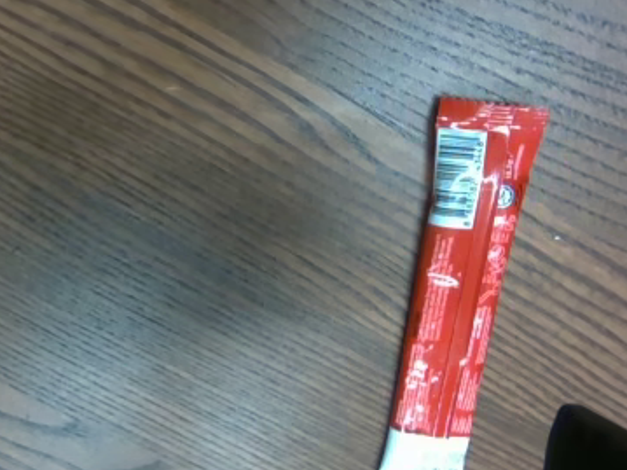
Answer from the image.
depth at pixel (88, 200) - 19.8 cm.
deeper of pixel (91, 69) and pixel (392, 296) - Pixel (392, 296).
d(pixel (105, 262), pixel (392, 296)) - 10.8 cm.
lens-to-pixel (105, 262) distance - 20.6 cm.
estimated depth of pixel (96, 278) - 20.7 cm.
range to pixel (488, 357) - 23.0 cm.
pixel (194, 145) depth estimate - 19.6 cm.
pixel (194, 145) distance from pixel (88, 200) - 4.4 cm.
